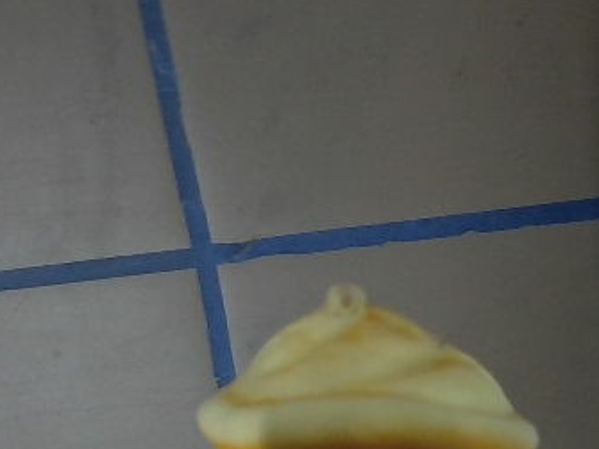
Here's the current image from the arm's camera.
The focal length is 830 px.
Quick one: depth of pixel <84, 285>? [cm]
approx. 39.6 centimetres
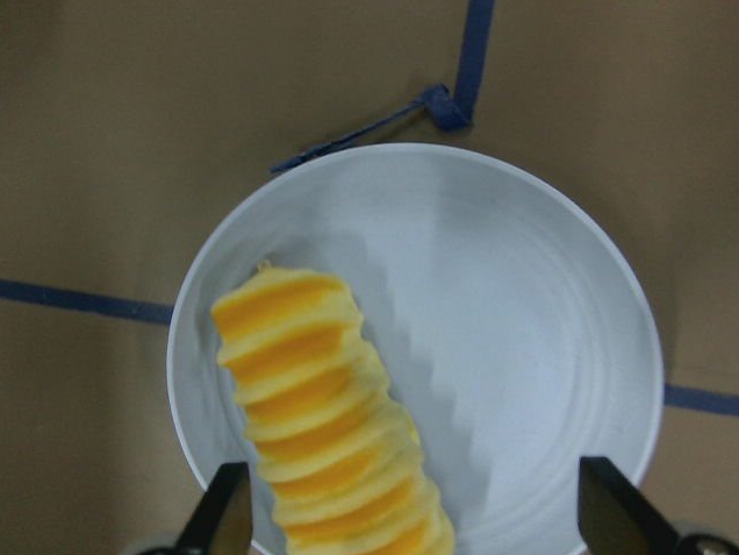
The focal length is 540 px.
Quick one: depth of pixel <224, 434>? [cm]
approx. 24.8 centimetres
